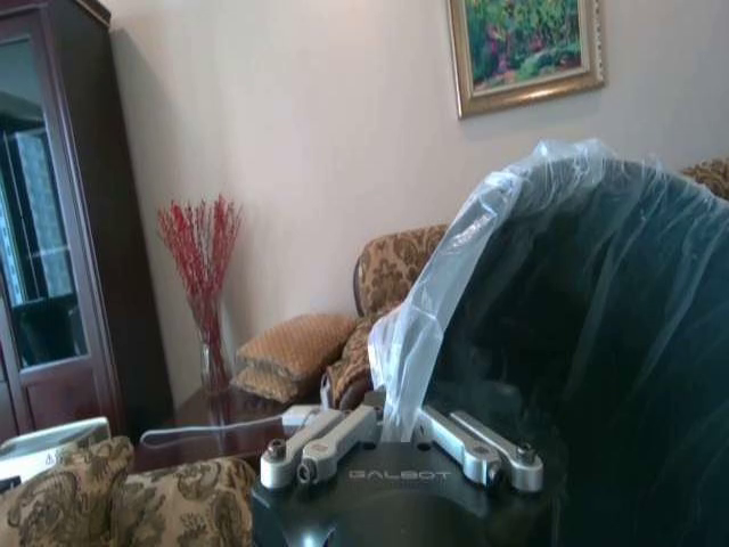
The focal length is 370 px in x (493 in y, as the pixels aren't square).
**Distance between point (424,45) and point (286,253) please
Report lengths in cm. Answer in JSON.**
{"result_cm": 112.9}

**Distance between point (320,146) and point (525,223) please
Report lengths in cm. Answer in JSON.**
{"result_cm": 190.6}

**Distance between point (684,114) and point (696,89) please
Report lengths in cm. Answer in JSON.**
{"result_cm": 11.6}

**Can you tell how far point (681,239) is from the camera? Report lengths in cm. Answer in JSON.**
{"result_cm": 20.7}

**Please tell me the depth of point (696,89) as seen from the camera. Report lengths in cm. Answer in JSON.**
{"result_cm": 200.4}

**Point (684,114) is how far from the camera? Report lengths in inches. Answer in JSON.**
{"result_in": 79.2}

